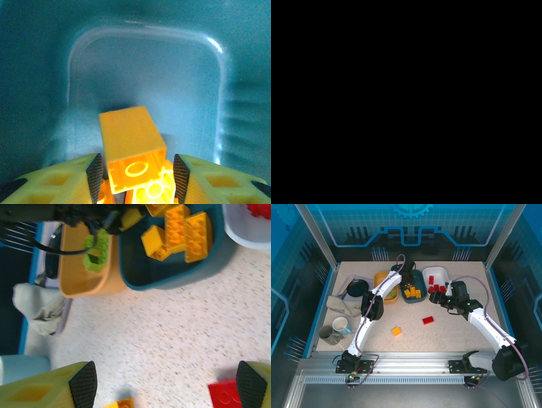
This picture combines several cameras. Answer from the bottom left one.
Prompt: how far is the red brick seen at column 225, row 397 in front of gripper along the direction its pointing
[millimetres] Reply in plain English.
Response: The red brick seen at column 225, row 397 lies ahead of the gripper tips, along the gripper axis, by 89 mm.

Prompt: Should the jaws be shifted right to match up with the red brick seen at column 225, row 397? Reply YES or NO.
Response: YES

